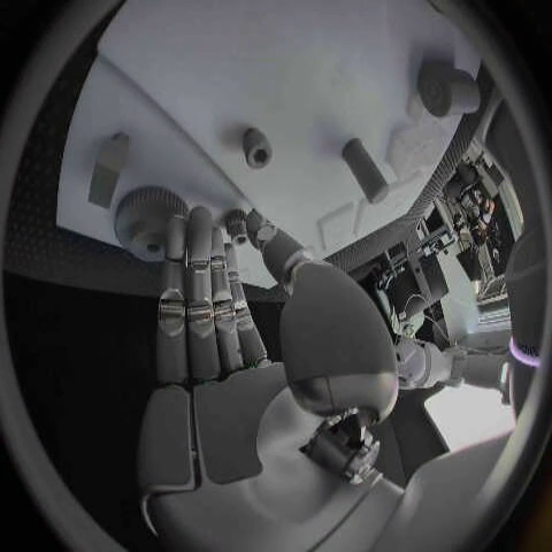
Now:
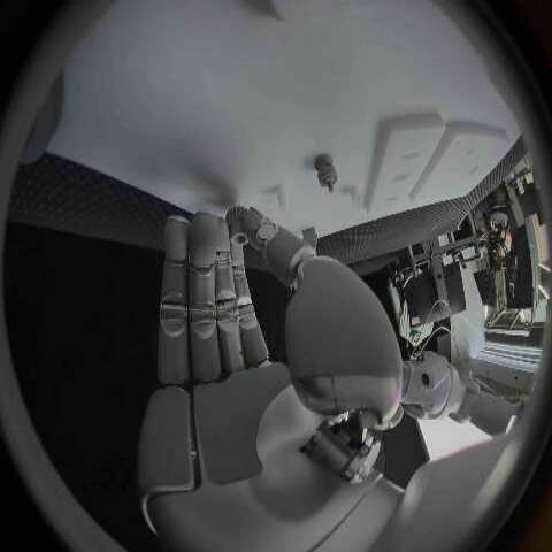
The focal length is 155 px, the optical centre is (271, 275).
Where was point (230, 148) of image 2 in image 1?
[247, 249]
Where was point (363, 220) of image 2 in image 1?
[327, 254]
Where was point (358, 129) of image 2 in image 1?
[306, 227]
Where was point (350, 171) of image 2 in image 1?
[307, 240]
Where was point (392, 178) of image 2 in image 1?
[334, 235]
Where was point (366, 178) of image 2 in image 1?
[318, 239]
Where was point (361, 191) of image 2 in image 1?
[318, 244]
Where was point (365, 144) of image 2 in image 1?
[311, 229]
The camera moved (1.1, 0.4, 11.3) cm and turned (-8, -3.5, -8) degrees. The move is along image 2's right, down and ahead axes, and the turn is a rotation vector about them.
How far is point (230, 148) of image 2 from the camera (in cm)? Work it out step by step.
Match in image 1: (247, 249)
Lens distortion: too large to triangulate
Depth by eye: about 8.0 cm
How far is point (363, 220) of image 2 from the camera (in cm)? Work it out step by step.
Match in image 1: (327, 254)
Lens distortion: too large to triangulate
Depth by eye: about 20.9 cm
